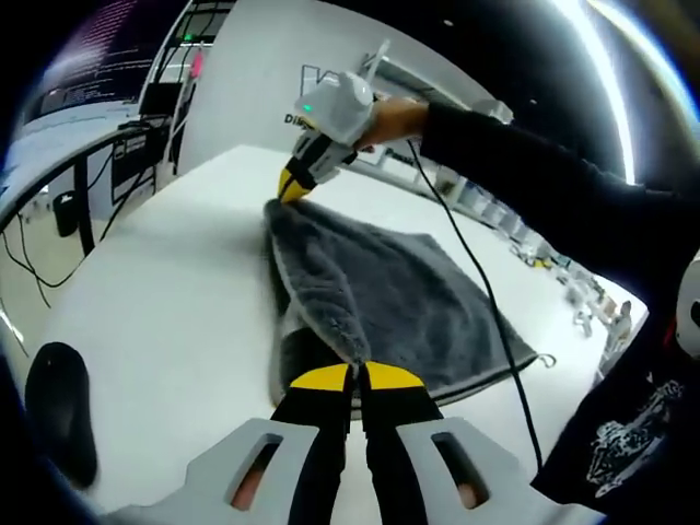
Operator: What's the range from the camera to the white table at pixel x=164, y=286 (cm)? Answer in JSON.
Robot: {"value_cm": 15.3}
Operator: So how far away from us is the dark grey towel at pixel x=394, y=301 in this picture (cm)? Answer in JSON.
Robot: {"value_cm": 24.8}
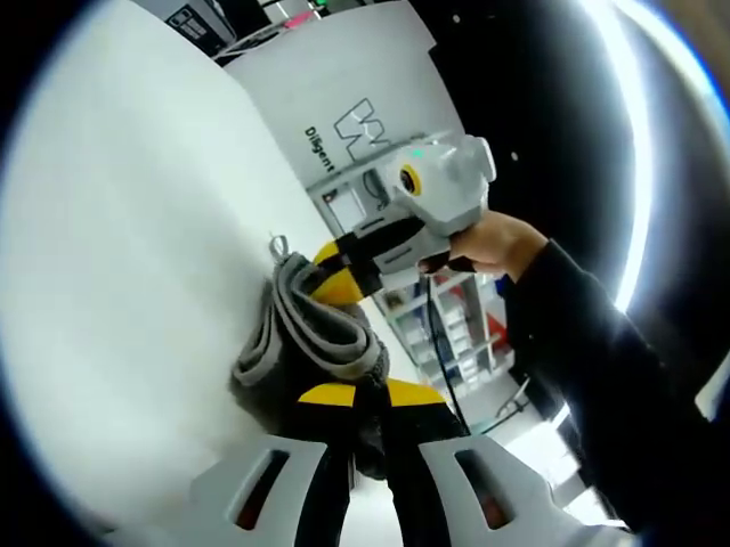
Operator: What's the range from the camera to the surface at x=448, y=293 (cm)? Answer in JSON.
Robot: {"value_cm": 315.1}
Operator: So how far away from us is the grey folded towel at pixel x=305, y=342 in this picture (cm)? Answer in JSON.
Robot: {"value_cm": 14.3}
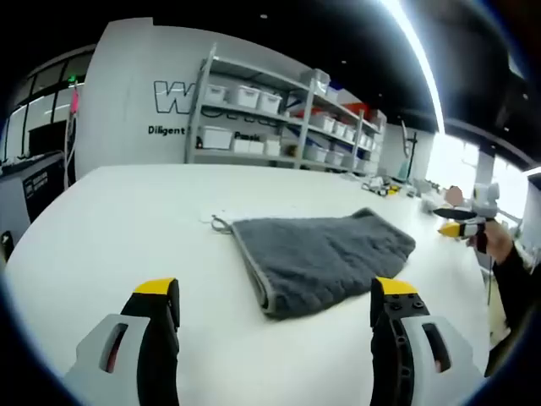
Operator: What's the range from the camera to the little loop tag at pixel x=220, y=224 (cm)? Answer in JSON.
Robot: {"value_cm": 32.6}
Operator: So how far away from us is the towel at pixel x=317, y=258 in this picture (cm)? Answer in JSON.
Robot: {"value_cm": 23.2}
